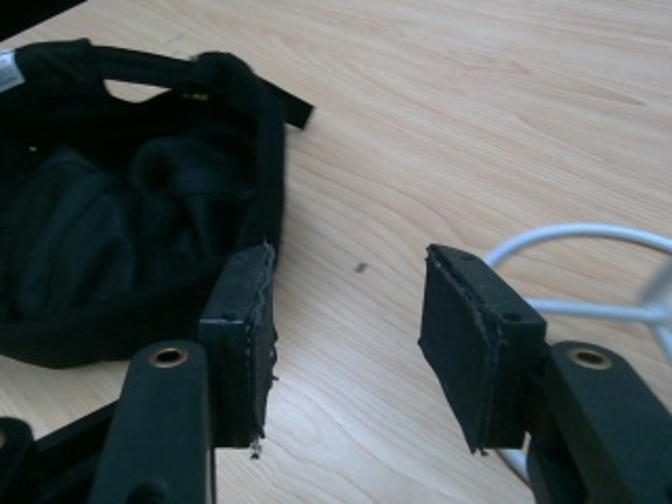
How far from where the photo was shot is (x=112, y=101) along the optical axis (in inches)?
9.86

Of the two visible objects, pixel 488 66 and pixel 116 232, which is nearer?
pixel 116 232

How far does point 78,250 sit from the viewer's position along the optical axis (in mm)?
207

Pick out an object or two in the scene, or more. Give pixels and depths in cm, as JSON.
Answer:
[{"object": "cap", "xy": [91, 204], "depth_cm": 21.9}]

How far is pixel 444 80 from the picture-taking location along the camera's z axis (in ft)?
1.044

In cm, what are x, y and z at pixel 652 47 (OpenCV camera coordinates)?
(21.8, -14.2, 32.7)

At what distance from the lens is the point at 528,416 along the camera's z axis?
2.98 inches

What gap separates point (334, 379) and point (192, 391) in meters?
0.134

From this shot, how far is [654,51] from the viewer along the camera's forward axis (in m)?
0.324

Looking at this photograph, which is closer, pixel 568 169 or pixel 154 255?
pixel 154 255

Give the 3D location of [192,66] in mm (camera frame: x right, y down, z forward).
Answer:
(-76, -98, 236)

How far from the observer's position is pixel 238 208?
0.231 metres

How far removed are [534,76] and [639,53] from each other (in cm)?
7.8

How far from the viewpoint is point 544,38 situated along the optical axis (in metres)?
0.344

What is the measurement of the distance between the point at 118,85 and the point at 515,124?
0.284 meters

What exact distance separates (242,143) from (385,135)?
93 millimetres

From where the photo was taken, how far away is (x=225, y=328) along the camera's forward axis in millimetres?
70

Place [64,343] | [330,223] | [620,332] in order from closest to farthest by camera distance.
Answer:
1. [64,343]
2. [620,332]
3. [330,223]
